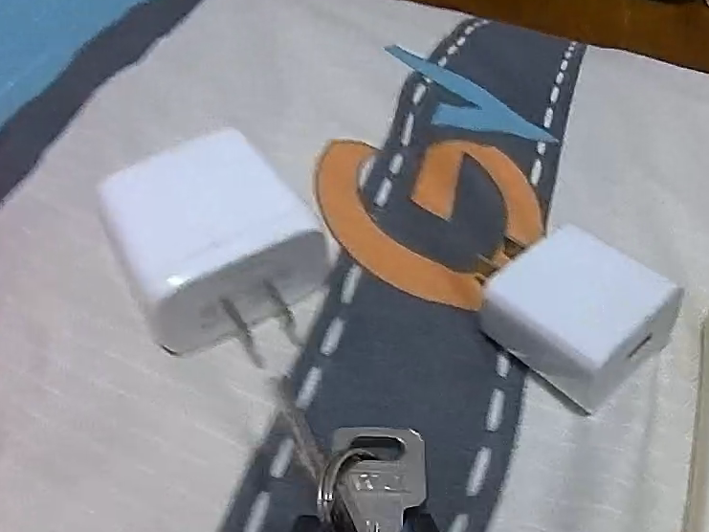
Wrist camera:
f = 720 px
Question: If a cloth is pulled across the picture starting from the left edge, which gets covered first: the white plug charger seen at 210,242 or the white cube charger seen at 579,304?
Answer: the white plug charger

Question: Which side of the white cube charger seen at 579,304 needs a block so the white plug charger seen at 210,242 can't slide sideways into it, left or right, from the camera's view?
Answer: left

